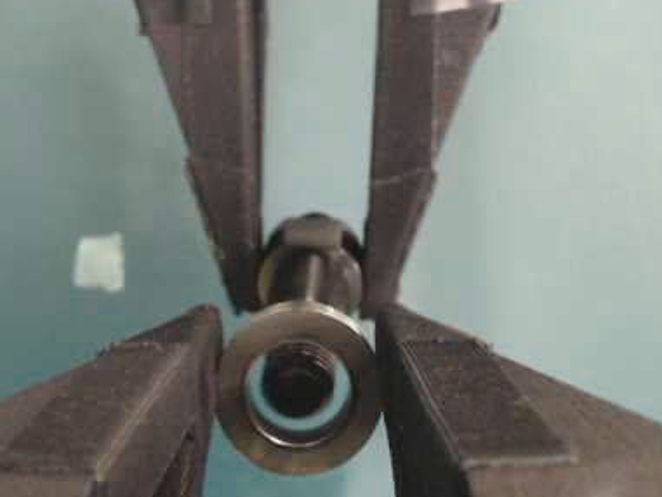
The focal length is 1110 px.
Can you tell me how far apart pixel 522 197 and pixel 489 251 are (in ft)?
0.079

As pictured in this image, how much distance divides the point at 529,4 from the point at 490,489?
1.004 feet

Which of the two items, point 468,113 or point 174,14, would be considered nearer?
point 174,14

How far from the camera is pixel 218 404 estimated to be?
16.2cm

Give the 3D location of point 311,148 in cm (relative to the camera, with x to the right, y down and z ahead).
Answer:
(-0.5, -2.8, 30.8)

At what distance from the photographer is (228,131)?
0.177 m

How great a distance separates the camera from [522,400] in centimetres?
10.5

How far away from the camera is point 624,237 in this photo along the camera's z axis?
31.2 centimetres

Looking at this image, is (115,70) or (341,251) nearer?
(341,251)

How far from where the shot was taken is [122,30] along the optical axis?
0.321 meters

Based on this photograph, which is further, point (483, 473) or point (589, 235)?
point (589, 235)

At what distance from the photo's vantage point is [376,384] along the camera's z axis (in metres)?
0.162

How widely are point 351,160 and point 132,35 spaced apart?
2.91 inches

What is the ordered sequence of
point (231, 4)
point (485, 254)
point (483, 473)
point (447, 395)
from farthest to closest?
1. point (485, 254)
2. point (231, 4)
3. point (447, 395)
4. point (483, 473)

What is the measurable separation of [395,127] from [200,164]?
32 mm

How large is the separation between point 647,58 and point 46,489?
0.318 metres

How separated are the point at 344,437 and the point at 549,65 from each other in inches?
8.55

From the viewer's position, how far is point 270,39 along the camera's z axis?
13.05 inches

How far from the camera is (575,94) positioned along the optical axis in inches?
13.57

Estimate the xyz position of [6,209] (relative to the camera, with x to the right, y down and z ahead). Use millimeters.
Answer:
(-81, -10, 274)

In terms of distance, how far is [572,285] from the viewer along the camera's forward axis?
0.297 meters

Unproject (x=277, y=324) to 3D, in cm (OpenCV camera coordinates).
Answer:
(-0.8, 1.1, 16.2)

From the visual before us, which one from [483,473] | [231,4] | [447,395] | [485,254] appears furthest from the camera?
[485,254]
